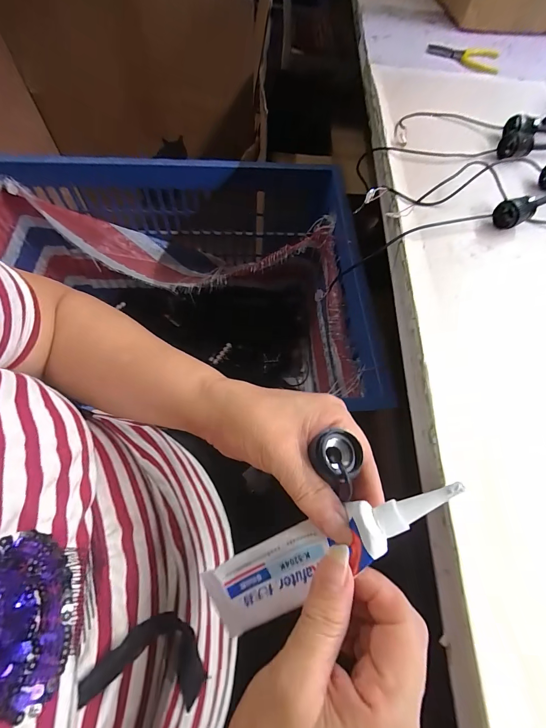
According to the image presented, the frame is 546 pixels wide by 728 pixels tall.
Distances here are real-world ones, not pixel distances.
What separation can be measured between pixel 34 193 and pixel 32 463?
0.89m

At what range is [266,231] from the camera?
0.94 meters

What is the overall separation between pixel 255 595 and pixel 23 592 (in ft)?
0.38

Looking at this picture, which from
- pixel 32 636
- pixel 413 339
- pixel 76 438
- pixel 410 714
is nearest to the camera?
pixel 410 714

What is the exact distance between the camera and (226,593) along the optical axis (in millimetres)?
191

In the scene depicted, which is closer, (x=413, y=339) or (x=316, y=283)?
(x=413, y=339)

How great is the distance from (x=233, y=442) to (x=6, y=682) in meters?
0.14

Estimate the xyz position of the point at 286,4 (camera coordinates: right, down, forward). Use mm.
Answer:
(50, -1339, 1234)

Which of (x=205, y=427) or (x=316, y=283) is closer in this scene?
(x=205, y=427)

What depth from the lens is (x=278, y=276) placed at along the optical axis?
3.586ft

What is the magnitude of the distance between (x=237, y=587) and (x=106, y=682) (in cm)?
8.5

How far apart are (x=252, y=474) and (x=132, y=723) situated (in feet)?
0.63

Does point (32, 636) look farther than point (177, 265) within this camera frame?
No

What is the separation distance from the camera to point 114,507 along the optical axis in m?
0.23

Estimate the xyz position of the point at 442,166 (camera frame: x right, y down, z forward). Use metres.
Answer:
(0.206, -0.241, 0.405)

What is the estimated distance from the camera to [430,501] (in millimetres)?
161

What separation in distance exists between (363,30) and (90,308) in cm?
71.4

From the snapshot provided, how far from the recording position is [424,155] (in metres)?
0.40

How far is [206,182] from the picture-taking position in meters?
0.81

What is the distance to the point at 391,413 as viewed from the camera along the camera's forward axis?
53.1 cm

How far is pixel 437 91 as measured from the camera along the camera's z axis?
0.53 meters

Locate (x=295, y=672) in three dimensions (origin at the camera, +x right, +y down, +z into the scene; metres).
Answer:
(0.009, 0.127, 0.137)

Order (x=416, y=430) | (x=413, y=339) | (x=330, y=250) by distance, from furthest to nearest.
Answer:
(x=330, y=250) > (x=413, y=339) > (x=416, y=430)
